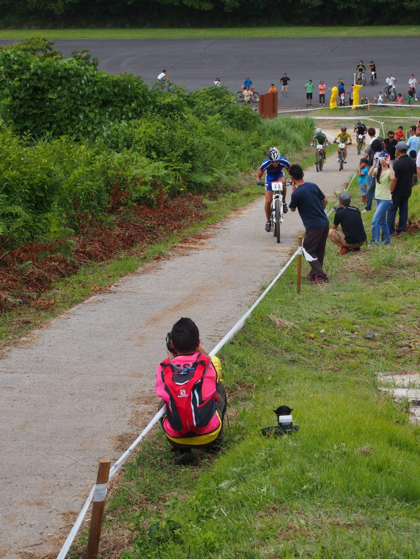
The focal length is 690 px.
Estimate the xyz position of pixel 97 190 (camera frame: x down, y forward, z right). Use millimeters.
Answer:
(-1779, 13672, -2243)

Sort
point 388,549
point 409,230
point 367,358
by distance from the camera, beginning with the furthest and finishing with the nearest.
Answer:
point 409,230, point 367,358, point 388,549

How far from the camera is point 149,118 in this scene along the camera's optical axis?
20141mm

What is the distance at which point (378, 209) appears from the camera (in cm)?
1338

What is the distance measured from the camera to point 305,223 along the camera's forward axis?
36.3 feet

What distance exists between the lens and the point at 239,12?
7638 centimetres

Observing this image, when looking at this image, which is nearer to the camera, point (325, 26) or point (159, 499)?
point (159, 499)

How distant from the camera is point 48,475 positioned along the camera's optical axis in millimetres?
5406

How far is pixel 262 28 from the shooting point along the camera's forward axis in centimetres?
7412

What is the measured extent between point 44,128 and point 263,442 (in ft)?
51.3

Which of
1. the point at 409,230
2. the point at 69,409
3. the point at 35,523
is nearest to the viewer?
the point at 35,523

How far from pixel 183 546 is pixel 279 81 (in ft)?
164

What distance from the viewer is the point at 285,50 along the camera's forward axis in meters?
62.5

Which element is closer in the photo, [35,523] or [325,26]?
[35,523]

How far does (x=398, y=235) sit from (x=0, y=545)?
37.3ft

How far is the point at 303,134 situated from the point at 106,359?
24.6 meters

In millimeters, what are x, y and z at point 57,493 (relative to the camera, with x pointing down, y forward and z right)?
(1610, 5168, -1146)

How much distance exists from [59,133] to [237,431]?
14.9 metres

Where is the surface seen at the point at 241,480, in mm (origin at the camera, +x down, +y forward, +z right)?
(1417, 4852, 220)

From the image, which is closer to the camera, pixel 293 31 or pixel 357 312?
pixel 357 312

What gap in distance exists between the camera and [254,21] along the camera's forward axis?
251 ft

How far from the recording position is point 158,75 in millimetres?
50625

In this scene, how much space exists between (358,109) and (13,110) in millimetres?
29672
